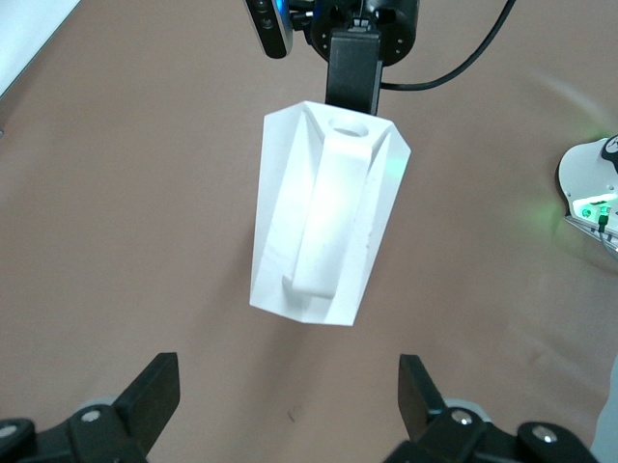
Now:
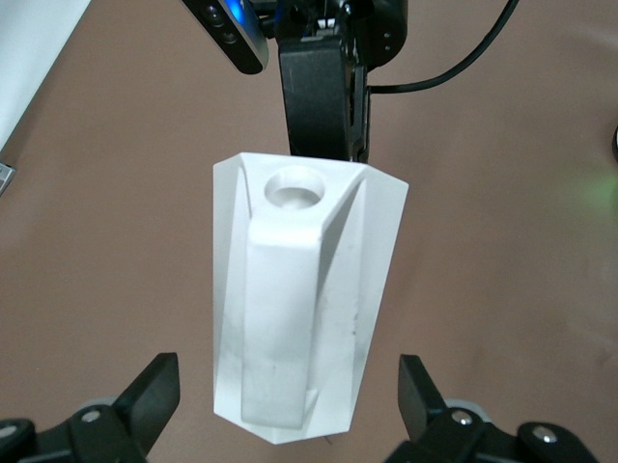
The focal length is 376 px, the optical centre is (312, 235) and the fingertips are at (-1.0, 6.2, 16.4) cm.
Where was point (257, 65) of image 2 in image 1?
[282, 50]
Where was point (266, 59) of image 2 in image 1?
[289, 48]
